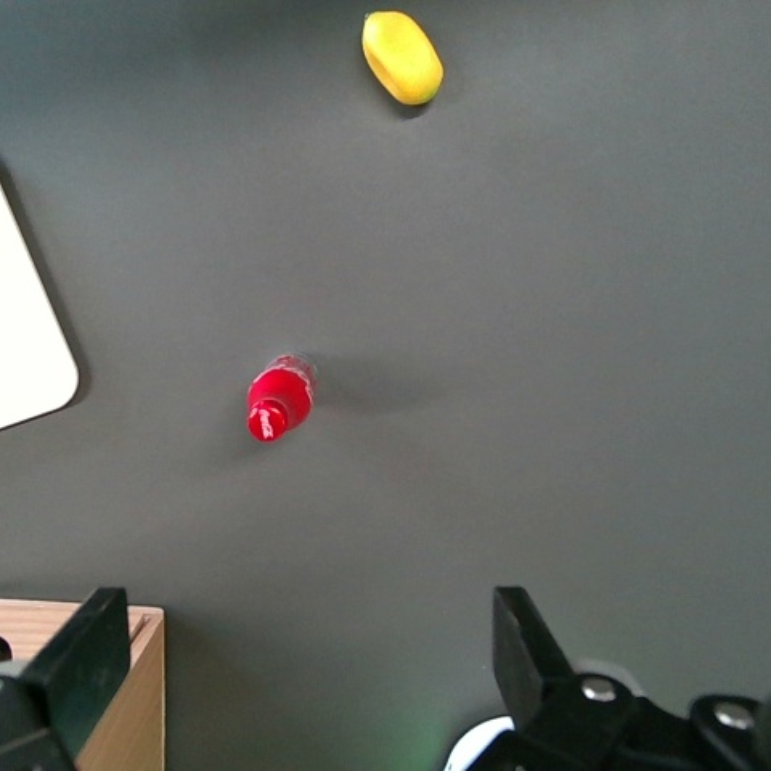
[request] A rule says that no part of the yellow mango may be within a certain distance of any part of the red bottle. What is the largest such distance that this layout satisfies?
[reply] 243 millimeters
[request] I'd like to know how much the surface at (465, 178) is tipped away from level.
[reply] 0°
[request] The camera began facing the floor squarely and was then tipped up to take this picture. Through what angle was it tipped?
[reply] 10°
